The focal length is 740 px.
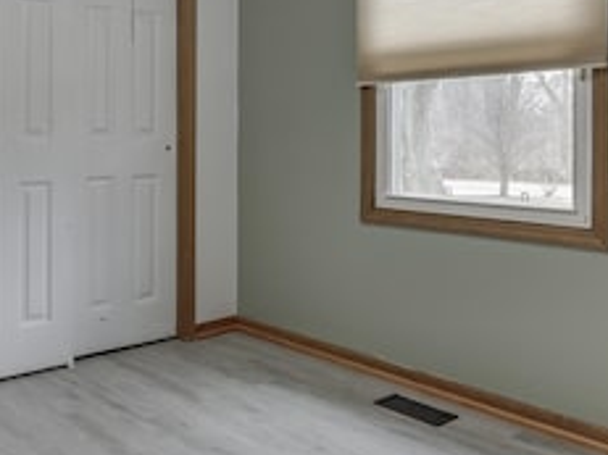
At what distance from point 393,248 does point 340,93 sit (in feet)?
2.45

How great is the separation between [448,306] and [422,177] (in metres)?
0.54

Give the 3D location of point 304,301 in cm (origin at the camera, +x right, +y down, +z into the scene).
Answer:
(-2, 34, 371)

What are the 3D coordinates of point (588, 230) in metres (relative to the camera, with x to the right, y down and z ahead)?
(0.94, -0.01, 2.70)

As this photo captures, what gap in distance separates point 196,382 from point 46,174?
1.12 meters

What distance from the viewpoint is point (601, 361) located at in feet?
8.88

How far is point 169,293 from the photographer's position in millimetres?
3802

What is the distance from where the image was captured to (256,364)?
349cm

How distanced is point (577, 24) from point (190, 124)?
6.20 ft

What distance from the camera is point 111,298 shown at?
3546mm

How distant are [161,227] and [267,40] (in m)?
1.10

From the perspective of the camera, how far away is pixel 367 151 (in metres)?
3.35

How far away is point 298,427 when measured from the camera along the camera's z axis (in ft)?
9.17

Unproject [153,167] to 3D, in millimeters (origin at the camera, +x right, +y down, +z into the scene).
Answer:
(-766, -310, 3654)

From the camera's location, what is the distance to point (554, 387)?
283 centimetres

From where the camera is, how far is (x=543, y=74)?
111 inches

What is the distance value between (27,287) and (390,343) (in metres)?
1.60

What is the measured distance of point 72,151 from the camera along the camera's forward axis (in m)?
3.30

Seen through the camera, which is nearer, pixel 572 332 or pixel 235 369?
pixel 572 332

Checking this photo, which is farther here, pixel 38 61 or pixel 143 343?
pixel 143 343

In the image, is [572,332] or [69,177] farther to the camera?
[69,177]
